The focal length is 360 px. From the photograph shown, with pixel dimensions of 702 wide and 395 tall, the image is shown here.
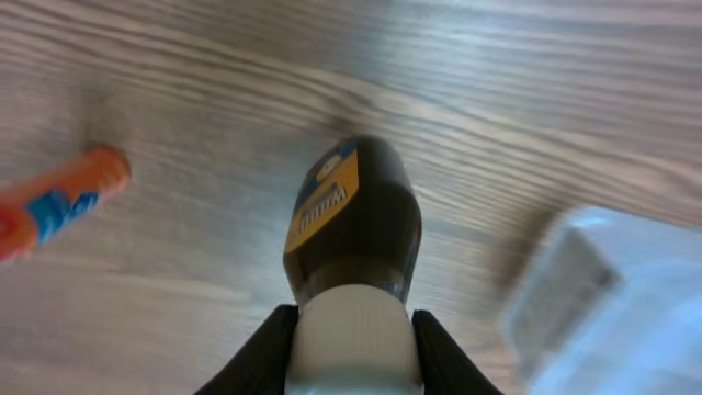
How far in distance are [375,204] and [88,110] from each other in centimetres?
18.3

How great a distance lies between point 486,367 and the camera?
0.915 feet

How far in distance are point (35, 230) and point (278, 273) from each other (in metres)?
0.131

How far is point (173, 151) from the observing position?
0.208m

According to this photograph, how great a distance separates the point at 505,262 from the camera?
0.236 metres

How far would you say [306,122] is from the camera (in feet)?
0.651

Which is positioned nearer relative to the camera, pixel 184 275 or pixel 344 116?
pixel 344 116

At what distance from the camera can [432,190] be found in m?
0.214

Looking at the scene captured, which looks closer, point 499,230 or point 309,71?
point 309,71

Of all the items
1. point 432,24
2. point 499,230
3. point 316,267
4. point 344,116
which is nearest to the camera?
point 316,267

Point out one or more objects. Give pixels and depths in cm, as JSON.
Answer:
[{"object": "orange tube", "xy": [60, 203], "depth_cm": 16.3}, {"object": "dark bottle", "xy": [357, 214], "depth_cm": 11.5}]

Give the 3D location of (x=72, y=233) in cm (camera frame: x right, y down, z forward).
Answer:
(-18.6, 2.3, 23.4)

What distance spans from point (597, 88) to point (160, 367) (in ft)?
1.184

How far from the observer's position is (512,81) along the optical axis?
18.7 centimetres

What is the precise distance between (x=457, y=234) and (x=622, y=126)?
0.356ft

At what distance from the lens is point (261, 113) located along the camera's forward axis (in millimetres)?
197

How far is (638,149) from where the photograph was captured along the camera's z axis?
20.1 centimetres

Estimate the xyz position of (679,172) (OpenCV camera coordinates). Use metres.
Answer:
(0.191, -0.015, 0.207)
